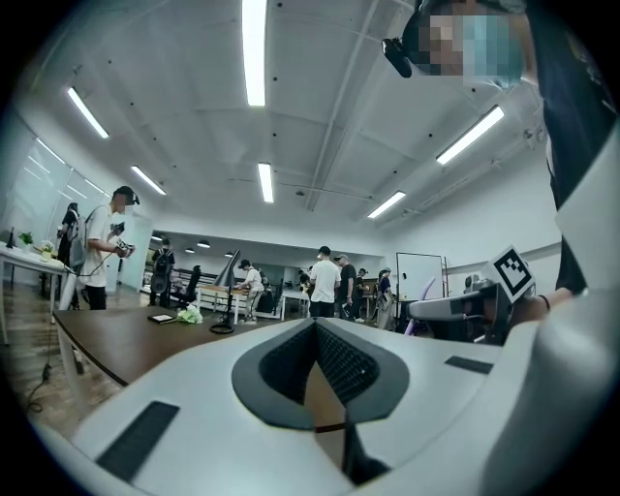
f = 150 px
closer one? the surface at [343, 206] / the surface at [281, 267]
The surface at [343, 206].
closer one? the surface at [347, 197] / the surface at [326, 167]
The surface at [326, 167].
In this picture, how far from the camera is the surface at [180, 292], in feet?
Roughly 8.7 feet.
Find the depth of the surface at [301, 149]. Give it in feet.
The depth is 8.7 feet.
